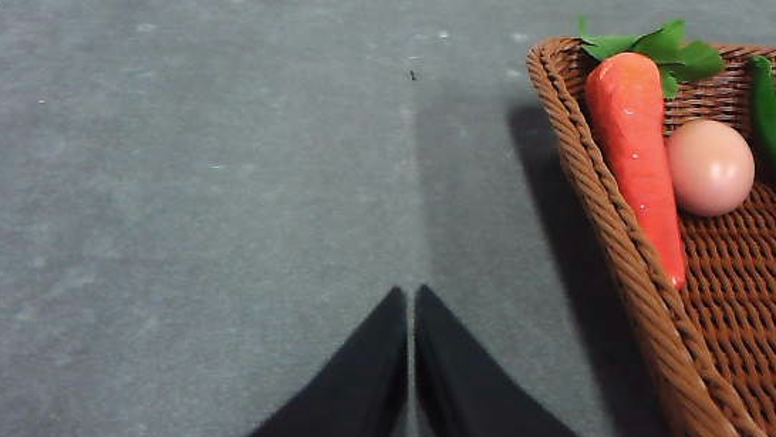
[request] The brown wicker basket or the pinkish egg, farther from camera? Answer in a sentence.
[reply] It would be the pinkish egg.
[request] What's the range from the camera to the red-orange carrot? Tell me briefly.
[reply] Approximately 33.6 cm.
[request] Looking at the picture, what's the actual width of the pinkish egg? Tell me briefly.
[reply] 4.1 cm or so.
